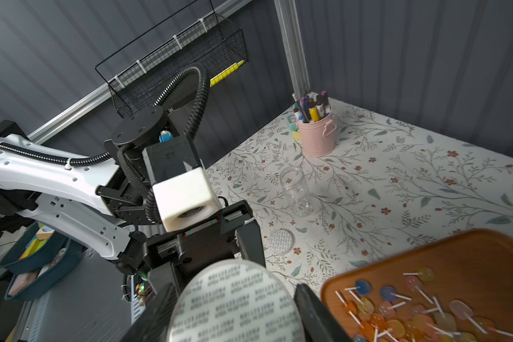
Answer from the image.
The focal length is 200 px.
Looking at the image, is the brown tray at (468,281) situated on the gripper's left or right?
right

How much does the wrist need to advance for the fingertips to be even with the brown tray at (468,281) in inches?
6.2

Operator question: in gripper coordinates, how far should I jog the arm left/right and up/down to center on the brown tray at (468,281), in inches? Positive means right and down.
[13.9, 7.3]

